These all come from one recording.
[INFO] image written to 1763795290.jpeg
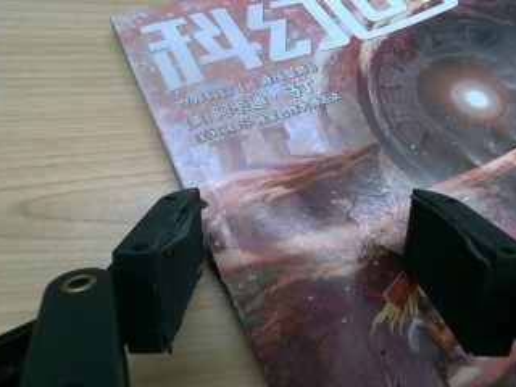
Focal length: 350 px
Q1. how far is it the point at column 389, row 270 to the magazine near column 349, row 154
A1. 3.7 centimeters.

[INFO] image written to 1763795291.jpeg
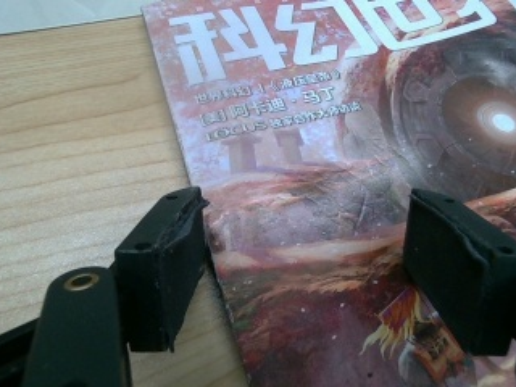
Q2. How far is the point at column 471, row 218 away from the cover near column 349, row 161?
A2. 4.1 centimeters.

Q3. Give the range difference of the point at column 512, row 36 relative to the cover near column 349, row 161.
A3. 4.3 centimeters.

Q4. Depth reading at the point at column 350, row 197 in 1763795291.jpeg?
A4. 10.0 centimeters.

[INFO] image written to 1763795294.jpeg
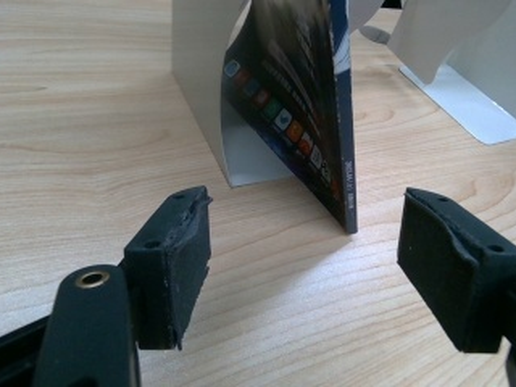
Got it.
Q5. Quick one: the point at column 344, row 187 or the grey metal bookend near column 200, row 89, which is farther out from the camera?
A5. The grey metal bookend near column 200, row 89.

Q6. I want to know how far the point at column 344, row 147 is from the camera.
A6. 15.6 centimeters.

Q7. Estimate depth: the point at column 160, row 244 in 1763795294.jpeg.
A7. 7.3 centimeters.

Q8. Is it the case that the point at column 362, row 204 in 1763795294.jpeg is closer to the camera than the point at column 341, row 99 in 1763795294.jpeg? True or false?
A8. False.

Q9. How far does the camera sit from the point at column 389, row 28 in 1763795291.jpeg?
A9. 15.6 centimeters.

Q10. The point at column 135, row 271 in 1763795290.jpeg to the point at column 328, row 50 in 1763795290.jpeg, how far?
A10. 11.4 centimeters.

